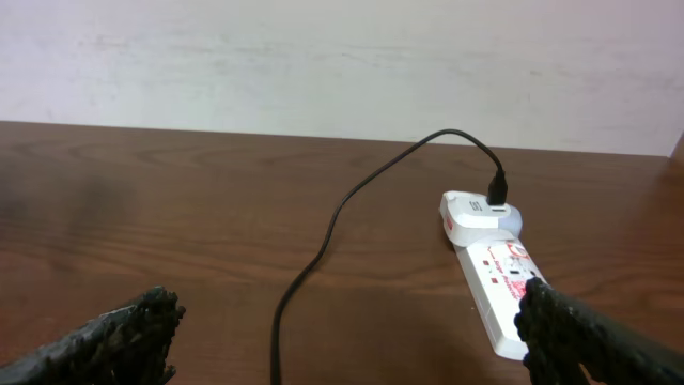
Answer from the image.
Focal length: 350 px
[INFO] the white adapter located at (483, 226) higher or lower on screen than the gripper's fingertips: higher
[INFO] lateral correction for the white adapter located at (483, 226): right
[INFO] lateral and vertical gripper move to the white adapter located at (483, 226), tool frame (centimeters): right: 13.7, then down: 9.7
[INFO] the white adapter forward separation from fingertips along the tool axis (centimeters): 21.7
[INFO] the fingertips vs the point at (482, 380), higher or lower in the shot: higher
